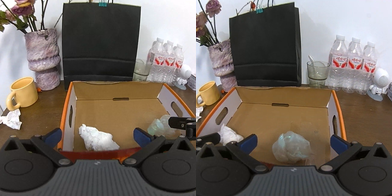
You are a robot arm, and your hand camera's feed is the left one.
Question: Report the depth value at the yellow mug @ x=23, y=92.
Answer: 31.1cm

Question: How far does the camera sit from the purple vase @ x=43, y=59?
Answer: 34.4cm

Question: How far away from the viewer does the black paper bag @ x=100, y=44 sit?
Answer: 34.1cm

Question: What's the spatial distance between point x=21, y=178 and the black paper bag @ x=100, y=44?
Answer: 37.8cm

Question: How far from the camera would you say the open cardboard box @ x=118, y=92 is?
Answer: 37.3cm

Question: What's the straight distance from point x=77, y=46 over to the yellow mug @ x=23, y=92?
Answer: 23.3cm

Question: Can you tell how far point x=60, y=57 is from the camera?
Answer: 43.5cm

